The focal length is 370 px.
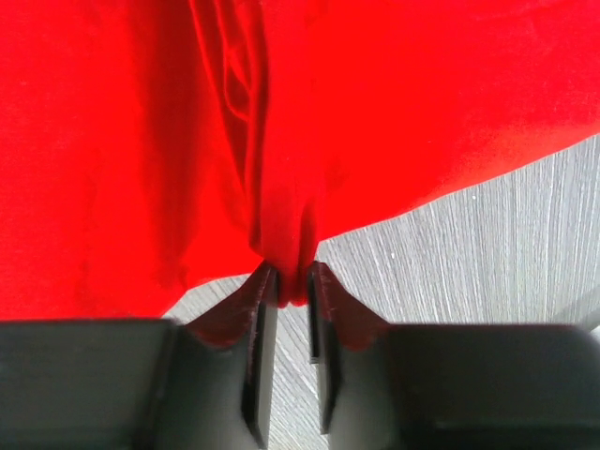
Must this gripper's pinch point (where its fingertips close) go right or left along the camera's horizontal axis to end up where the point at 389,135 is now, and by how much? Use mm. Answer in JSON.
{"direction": "right", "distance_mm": 44}

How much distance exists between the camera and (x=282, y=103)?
5.45 inches

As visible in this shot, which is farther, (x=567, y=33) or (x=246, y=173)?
(x=567, y=33)

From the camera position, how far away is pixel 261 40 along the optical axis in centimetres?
13.1

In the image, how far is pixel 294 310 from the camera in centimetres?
21.6

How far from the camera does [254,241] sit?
0.15 metres

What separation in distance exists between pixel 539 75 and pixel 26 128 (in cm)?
22.8

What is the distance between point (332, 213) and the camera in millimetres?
176

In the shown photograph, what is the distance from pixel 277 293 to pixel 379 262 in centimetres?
10.0

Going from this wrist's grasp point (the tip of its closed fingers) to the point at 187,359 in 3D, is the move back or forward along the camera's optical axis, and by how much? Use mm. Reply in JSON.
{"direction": "back", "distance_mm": 103}

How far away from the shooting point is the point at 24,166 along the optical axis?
5.24 inches

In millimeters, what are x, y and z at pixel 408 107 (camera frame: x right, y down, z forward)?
(49, -54, 168)

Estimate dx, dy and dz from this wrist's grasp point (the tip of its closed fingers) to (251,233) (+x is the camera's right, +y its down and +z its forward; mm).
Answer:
(-18, -14, 6)

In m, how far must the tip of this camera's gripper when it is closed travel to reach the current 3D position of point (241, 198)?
0.04

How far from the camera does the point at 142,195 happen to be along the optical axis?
0.15 metres

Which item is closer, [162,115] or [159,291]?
[162,115]

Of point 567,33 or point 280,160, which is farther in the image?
point 567,33

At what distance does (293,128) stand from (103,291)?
0.11m

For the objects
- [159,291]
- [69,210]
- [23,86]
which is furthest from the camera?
[159,291]

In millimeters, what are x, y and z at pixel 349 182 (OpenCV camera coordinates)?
(22, -20, 170)

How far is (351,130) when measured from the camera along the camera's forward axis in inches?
6.49

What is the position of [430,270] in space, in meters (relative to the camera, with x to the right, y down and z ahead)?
(0.087, 0.031, 0.246)

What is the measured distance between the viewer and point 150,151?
146 millimetres

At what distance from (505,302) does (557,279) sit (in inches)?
2.30

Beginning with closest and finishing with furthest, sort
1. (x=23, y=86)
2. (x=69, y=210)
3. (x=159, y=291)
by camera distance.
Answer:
(x=23, y=86) → (x=69, y=210) → (x=159, y=291)

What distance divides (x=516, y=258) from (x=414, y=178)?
15.4 cm

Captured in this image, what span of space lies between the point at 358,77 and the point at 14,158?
137 mm
